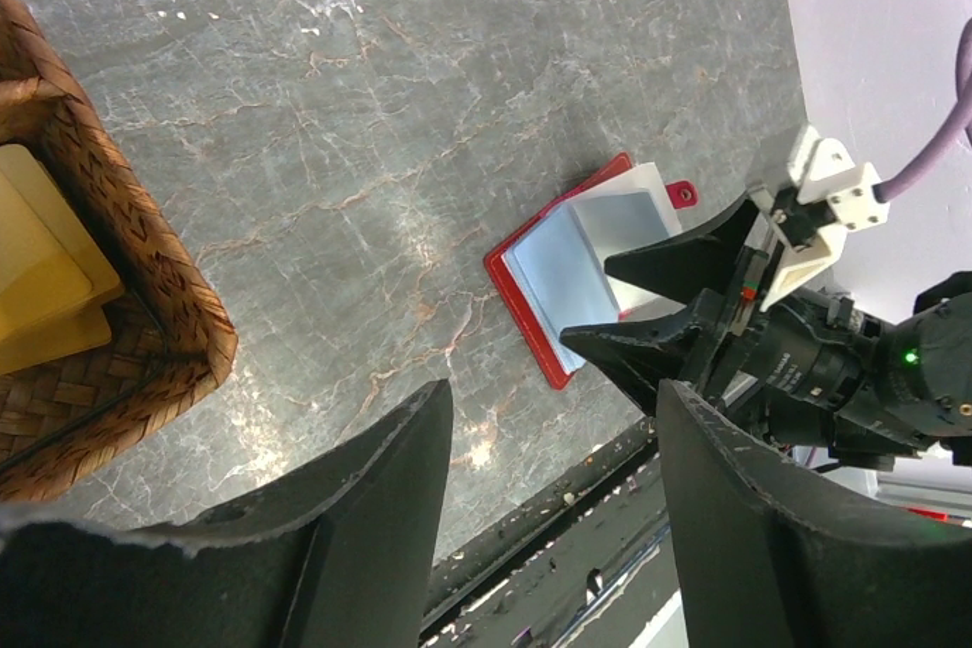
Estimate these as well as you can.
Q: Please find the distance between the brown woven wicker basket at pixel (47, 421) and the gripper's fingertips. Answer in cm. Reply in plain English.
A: About 19.8 cm from the brown woven wicker basket at pixel (47, 421).
